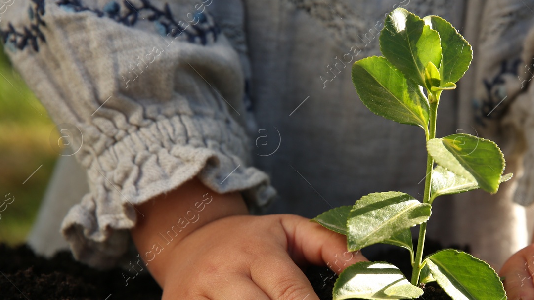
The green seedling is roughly 9 cm across.
